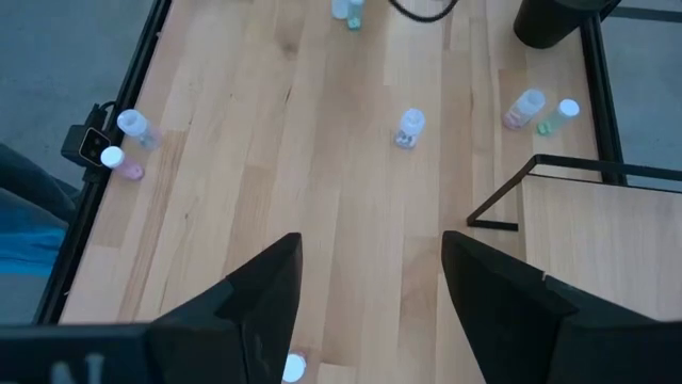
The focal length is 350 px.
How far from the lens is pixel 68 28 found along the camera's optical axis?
5.193ft

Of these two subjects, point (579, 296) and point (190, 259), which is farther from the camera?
point (190, 259)

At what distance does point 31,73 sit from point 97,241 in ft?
5.157

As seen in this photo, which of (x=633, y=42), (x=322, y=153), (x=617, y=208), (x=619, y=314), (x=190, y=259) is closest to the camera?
(x=619, y=314)

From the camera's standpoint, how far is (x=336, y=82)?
55.1 cm

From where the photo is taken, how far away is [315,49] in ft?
1.872

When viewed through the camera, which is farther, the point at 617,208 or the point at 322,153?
the point at 322,153

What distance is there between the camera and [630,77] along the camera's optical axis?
1608 mm

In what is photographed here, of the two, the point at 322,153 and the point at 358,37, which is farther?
the point at 358,37

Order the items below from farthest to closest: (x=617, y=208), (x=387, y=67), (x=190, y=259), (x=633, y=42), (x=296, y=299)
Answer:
(x=633, y=42) → (x=387, y=67) → (x=190, y=259) → (x=617, y=208) → (x=296, y=299)

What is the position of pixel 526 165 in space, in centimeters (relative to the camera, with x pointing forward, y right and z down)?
(33.1, 18.1, -2.3)

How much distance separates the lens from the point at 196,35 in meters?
0.575

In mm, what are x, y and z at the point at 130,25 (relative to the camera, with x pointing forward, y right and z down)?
(1592, -976, -765)

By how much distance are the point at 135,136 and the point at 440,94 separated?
0.450 m

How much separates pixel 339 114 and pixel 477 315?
0.472 m

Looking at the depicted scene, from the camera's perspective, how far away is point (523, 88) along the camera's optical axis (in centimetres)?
55.7

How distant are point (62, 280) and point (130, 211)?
4.51 inches

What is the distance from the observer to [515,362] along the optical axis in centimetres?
7.0

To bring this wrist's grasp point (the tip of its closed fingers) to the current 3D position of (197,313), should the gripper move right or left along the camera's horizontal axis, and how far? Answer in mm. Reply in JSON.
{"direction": "left", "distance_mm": 35}

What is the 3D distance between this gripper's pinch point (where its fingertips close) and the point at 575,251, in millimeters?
303

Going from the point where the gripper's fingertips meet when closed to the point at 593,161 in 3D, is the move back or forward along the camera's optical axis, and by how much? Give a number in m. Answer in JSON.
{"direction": "forward", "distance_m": 0.203}

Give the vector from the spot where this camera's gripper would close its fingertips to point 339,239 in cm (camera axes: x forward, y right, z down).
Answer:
(35.9, -1.1, 4.9)

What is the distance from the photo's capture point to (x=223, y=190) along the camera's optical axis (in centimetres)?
48.7

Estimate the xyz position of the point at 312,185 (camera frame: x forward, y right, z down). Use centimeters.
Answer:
(49.3, -3.9, -0.6)

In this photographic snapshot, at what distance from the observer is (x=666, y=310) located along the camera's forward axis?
1.000 ft

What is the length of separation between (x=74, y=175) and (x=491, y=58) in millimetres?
1519

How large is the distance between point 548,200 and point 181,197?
0.451 m
